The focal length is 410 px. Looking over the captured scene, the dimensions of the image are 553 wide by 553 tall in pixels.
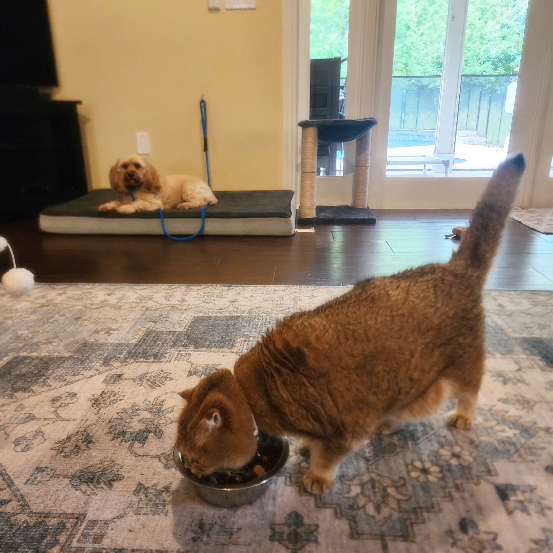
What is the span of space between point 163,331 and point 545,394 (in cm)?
135

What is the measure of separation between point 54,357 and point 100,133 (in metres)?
2.83

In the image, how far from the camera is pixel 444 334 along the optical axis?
3.06 ft

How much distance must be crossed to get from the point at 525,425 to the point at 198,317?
123 cm

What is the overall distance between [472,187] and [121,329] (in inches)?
128

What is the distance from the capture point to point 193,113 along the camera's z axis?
11.7ft

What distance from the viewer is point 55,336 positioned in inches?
64.9

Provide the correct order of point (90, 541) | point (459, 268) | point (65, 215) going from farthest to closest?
point (65, 215) > point (459, 268) > point (90, 541)

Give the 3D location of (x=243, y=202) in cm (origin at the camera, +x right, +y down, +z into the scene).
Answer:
(-26, -58, 321)

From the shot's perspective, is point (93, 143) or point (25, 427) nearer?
point (25, 427)

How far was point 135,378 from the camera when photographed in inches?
54.1

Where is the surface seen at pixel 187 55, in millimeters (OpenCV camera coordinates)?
(-747, -1847, 3418)

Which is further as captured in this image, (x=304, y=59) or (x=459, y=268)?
(x=304, y=59)

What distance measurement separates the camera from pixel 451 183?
3.67 meters

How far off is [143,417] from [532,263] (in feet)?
7.23

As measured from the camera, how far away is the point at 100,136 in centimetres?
371

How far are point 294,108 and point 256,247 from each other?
149 cm

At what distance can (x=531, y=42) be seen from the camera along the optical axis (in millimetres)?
3297

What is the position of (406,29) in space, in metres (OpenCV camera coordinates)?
(1.05, -2.01, 3.32)

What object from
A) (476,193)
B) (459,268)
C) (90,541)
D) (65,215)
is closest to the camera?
(90,541)

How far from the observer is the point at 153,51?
3414mm

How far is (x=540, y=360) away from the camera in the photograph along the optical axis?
4.66ft

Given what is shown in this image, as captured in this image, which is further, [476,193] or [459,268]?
[476,193]
